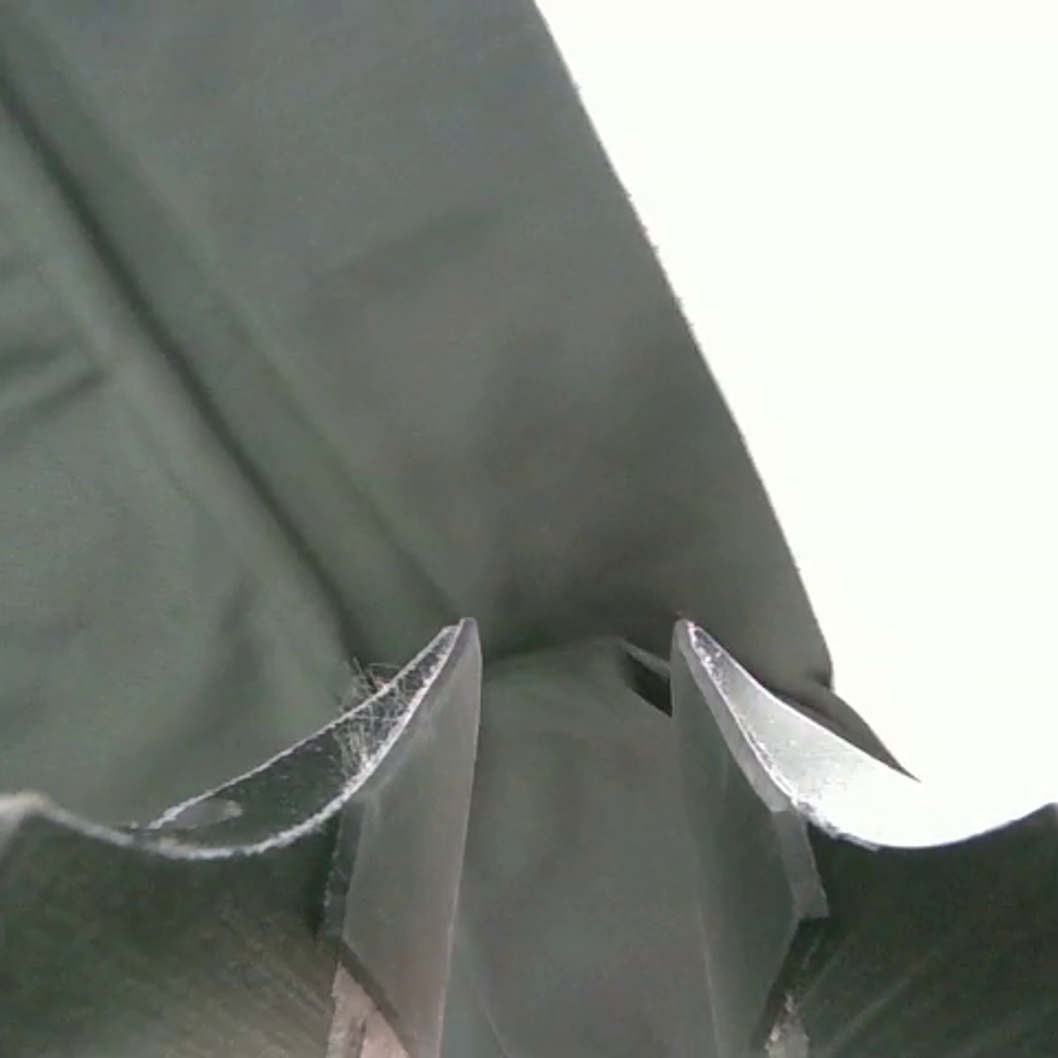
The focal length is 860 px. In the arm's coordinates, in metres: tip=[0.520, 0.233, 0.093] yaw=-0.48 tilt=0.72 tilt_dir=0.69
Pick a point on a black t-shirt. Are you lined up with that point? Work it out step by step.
Black t-shirt: at (212, 397)
Where the gripper would land, going straight down: (474, 548)
Offset right in the picture ≈ -0.060 m
Offset up in the picture ≈ 0.041 m
Picture right, in the arm's axes = (cos(yaw), sin(yaw)) = (cos(-0.48), sin(-0.48)) = (0.887, -0.462)
Picture up, in the arm's axes = (-sin(yaw), cos(yaw)) = (0.462, 0.887)
Move = offset right * picture right + offset up * picture up = -0.060 * (0.887, -0.462) + 0.041 * (0.462, 0.887) = (-0.034, 0.064) m
New position = tip + move = (0.520, 0.233) + (-0.034, 0.064) = (0.486, 0.297) m
Length of the move = sqrt((-0.034)^2 + 0.064^2) = 0.072 m
Lined up (within 0.02 m)? 0.072 >= 0.02, so no
